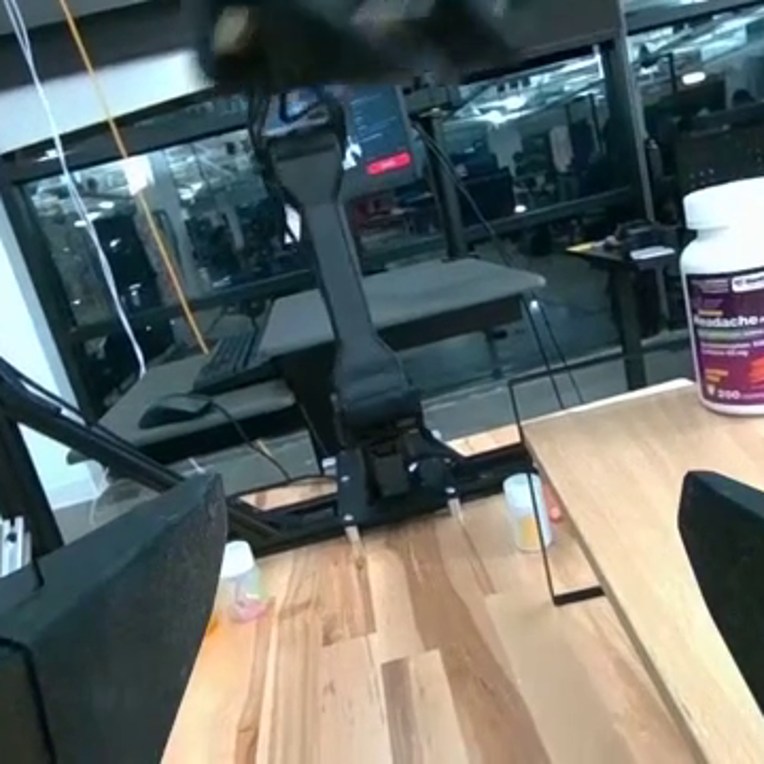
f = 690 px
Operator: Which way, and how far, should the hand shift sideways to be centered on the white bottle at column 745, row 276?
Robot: right: 17.9 cm
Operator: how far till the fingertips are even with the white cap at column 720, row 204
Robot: 28.5 cm
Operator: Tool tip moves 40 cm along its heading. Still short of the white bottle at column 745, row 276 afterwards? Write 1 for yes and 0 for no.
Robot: 0
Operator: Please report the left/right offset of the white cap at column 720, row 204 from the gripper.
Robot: right: 16.3 cm
